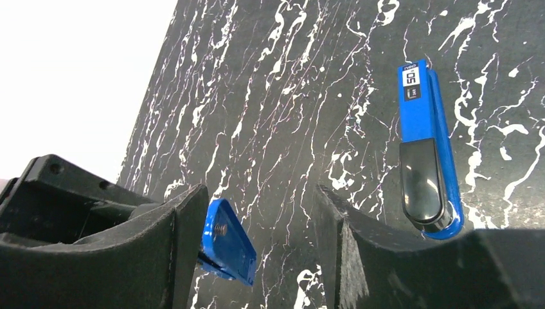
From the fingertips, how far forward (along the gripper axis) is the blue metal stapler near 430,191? Around 2.1 cm to go.
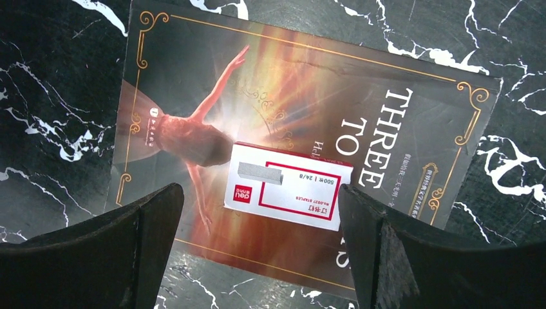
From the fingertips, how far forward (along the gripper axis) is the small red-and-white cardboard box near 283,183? Around 1.1 cm to go.
